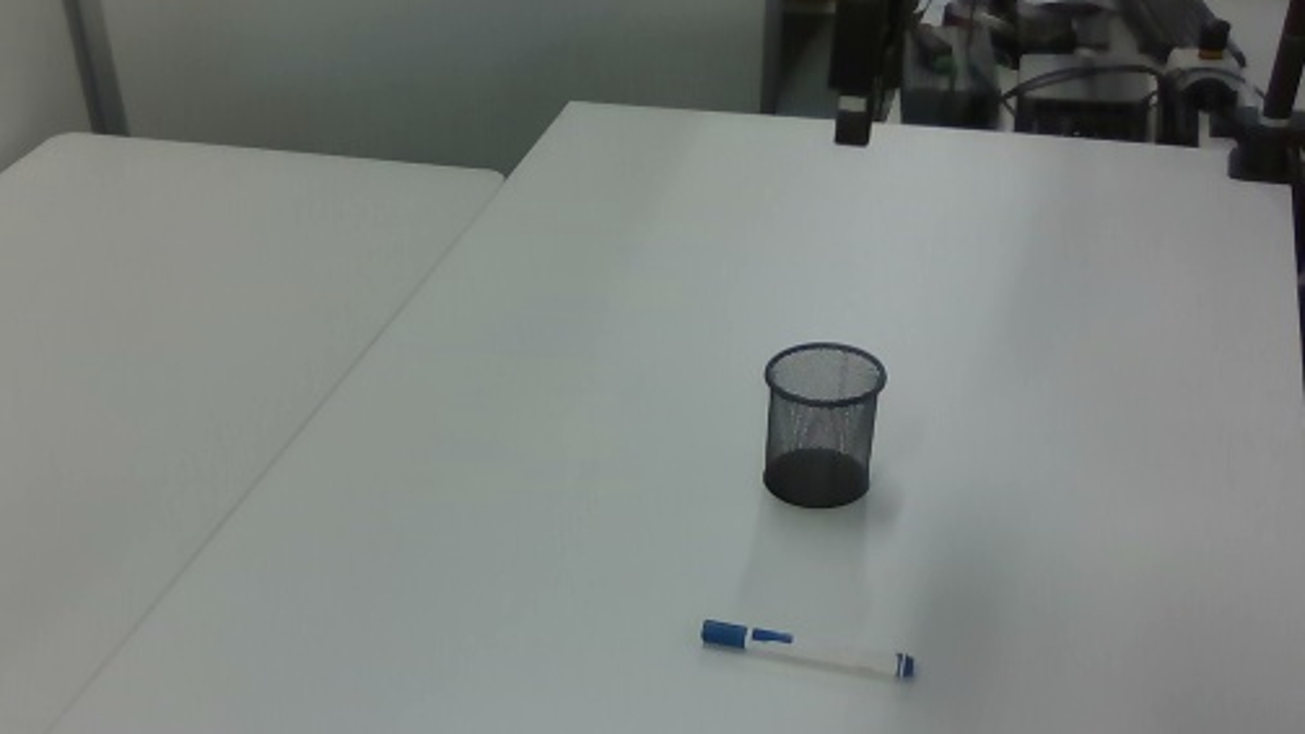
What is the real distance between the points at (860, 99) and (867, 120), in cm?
1.8
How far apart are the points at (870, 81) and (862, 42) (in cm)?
2.4
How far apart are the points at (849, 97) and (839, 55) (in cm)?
3.6
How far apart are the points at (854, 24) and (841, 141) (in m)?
0.086
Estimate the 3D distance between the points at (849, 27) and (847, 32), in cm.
0.3
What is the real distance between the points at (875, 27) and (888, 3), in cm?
3.7
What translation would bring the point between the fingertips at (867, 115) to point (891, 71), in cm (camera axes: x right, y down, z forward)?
2.1, -3.5, 2.1
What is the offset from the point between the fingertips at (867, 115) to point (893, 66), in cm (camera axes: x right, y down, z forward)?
2.2, -3.8, 1.9
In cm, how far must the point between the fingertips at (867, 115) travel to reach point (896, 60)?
4.9
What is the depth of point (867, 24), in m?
0.933
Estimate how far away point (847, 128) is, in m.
0.992
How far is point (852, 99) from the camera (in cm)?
97.8
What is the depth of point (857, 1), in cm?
92.9
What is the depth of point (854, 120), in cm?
98.5
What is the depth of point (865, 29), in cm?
93.5
